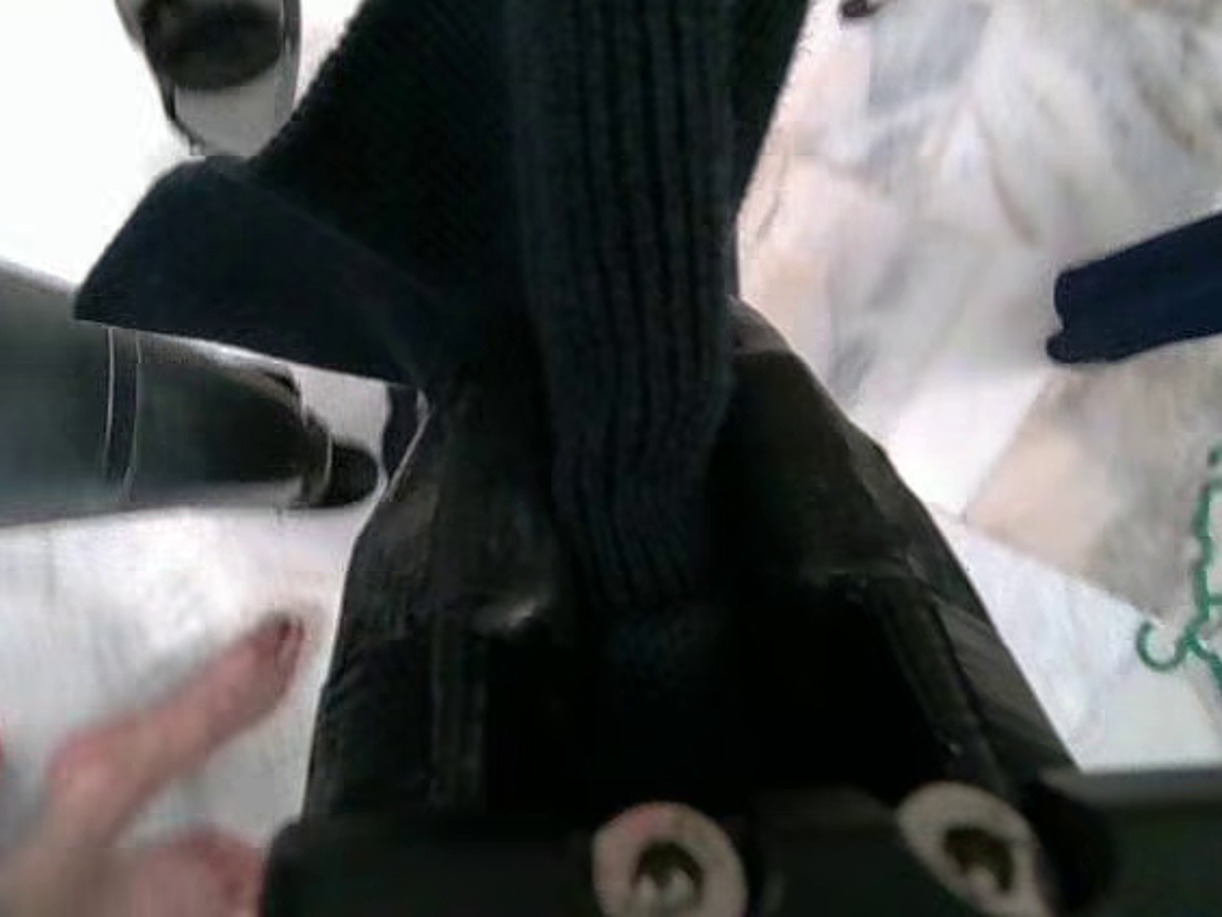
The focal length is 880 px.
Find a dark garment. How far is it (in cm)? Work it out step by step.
Pixel: (1173, 288)
Edge pixels: (1137, 246), (1162, 344)
Apparent size = √((1162 − 1137)² + (344 − 246)²) = 101 px
Physical size ≈ 9.1 cm
Depth = focal length × physical size / apparent size = 880 × 9.1 / 101 = 79.3 cm
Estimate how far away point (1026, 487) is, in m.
0.914
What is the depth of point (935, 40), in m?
0.964
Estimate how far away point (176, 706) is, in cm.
72.5
